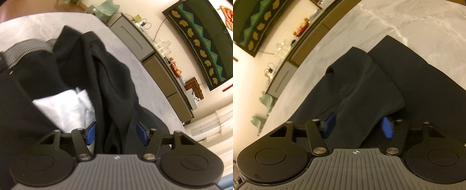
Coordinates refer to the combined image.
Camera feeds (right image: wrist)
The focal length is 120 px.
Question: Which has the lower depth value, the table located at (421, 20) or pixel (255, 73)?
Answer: The table located at (421, 20) is closest.

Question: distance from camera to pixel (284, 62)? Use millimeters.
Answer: Maybe 1362 mm.

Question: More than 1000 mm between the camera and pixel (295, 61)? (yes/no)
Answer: yes

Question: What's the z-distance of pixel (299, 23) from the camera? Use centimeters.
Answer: I'd say 140.4 cm.

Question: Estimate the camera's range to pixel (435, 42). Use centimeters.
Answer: It's about 16.5 cm away.

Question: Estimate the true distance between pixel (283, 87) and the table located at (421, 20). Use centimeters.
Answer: Looks like 175.1 cm.

